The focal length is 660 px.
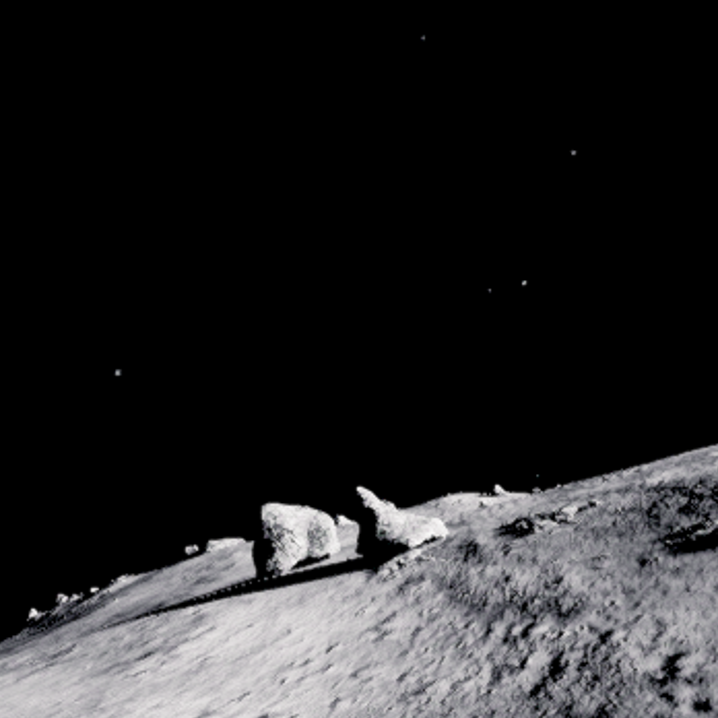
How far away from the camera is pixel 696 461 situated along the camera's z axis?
5129 cm

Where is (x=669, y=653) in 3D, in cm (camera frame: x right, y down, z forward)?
(1007, 961, 1914)

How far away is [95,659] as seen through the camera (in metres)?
38.1

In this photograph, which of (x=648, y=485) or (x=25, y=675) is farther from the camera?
(x=648, y=485)

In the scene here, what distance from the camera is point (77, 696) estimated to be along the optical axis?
3079 centimetres

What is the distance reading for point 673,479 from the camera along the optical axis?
148 ft

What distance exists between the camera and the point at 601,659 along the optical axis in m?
20.7

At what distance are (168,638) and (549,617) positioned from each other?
24.5 metres

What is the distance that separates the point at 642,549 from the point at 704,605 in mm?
10188

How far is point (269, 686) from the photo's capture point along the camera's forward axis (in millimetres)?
27540

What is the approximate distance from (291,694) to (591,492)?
115 ft

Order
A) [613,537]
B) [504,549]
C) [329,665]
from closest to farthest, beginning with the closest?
[329,665]
[613,537]
[504,549]

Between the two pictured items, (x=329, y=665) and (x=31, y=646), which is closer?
(x=329, y=665)

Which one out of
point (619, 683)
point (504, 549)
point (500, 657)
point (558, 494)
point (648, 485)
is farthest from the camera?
point (558, 494)

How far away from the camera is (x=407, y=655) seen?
91.6 ft

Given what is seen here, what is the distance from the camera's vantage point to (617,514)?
133 ft

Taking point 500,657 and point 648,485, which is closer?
point 500,657

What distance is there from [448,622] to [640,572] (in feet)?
32.0

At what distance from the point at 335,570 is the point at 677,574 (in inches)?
1122

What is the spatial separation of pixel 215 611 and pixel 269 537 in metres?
12.2

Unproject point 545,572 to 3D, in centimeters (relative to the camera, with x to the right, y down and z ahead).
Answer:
(1039, 1208, 3434)

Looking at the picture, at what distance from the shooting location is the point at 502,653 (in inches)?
982

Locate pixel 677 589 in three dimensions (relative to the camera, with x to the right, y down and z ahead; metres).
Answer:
(13.51, 9.85, 25.41)
